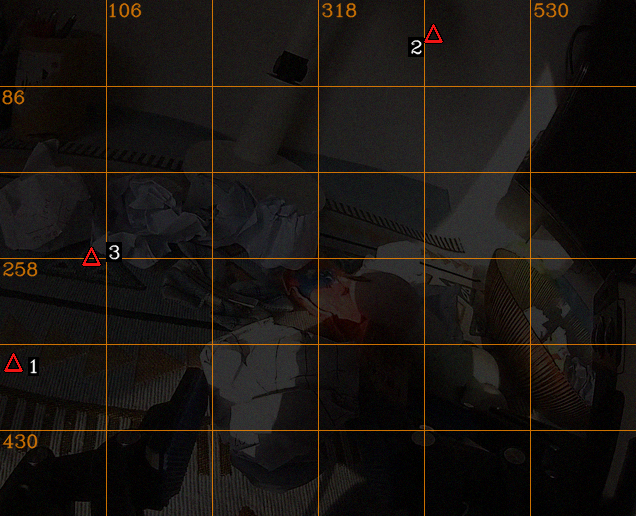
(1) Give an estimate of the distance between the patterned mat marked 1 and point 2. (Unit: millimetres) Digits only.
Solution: 542
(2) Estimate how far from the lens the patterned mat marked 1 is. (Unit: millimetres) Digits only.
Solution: 98
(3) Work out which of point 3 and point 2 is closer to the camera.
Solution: point 3
